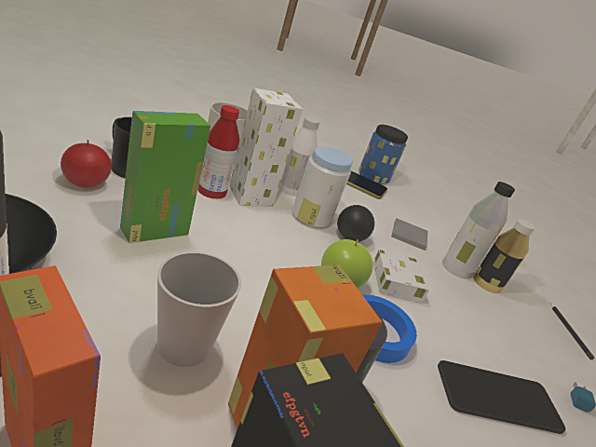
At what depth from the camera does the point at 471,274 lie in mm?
823

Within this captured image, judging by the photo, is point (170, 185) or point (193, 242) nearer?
point (170, 185)

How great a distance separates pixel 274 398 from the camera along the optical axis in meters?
0.23

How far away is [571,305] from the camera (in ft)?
2.81

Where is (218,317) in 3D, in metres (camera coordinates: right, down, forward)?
(-0.080, 0.094, 0.451)

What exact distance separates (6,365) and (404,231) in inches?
27.96

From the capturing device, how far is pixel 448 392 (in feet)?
1.85

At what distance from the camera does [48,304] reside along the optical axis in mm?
297

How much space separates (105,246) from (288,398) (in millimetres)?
463

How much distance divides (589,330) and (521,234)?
223 millimetres

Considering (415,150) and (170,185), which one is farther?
(415,150)

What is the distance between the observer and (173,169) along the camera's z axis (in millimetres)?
606

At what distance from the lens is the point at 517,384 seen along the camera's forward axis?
61.2 cm

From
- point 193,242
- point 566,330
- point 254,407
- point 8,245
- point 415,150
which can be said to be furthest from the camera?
point 415,150

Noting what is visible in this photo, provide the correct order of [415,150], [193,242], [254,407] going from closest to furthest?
[254,407] < [193,242] < [415,150]

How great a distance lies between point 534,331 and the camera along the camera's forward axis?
745 millimetres

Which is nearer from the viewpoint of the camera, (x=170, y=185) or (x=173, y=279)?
(x=173, y=279)

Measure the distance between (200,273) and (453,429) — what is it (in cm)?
34.3

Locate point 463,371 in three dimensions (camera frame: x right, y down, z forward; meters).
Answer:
(0.220, 0.197, 0.602)

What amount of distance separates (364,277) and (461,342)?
174mm

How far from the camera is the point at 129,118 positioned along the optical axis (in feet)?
2.57

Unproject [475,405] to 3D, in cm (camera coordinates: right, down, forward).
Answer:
(21.8, 22.4, 55.6)

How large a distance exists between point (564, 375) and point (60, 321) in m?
0.69
